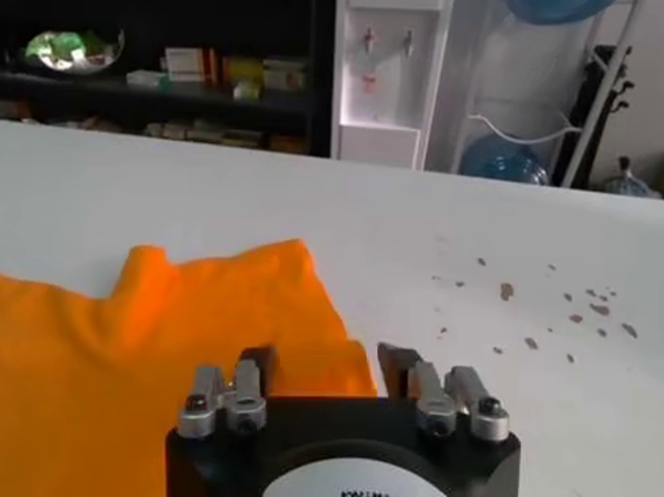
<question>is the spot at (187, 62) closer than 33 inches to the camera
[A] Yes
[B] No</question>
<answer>[B]</answer>
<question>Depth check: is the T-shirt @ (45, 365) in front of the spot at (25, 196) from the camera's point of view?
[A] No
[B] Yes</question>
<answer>[B]</answer>
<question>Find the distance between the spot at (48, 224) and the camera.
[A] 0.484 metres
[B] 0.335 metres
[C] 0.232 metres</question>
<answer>[B]</answer>
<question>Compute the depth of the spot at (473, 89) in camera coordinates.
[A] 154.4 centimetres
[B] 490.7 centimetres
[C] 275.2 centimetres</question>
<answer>[A]</answer>
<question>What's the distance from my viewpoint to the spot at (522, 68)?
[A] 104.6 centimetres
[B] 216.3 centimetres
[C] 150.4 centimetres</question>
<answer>[C]</answer>
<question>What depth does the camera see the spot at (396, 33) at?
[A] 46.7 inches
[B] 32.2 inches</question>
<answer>[A]</answer>
